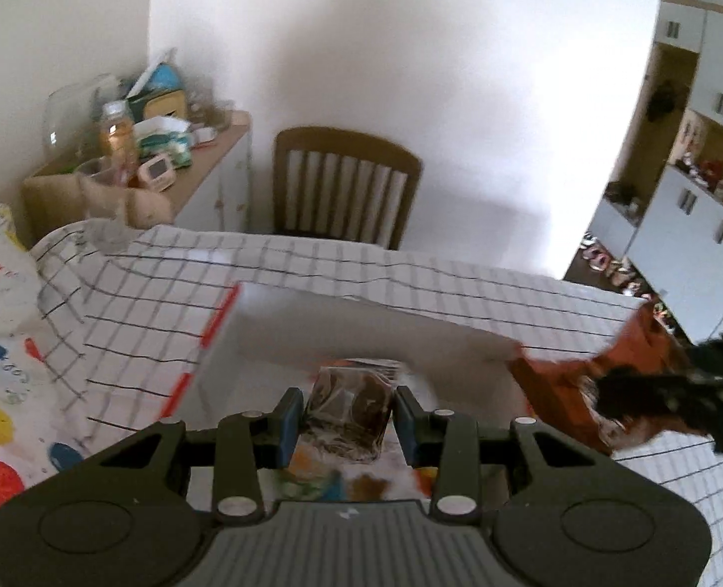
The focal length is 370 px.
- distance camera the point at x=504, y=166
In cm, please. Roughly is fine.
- 112 centimeters.
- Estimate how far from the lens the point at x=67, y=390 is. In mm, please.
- 294 millimeters.
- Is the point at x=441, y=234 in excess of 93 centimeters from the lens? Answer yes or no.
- Yes.
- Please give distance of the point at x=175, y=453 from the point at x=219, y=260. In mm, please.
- 463 millimeters.
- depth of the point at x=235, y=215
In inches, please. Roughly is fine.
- 39 inches.
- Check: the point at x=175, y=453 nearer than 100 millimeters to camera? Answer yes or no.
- Yes.
